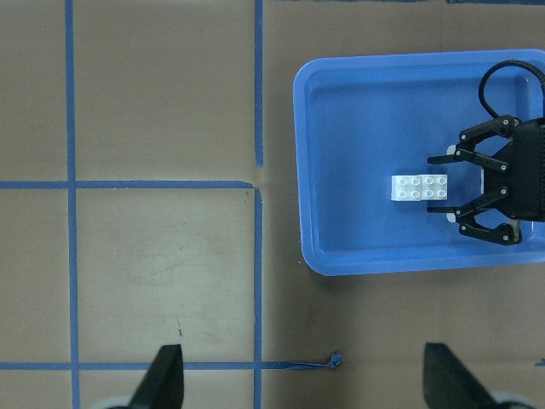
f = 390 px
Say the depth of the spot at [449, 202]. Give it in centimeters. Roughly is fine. about 52 cm
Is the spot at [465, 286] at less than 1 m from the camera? yep
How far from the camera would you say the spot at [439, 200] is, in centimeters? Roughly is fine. about 52 cm
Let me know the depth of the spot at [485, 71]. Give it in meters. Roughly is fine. about 0.50 m
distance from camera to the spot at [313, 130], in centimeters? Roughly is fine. about 51 cm
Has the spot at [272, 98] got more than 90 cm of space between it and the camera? nope
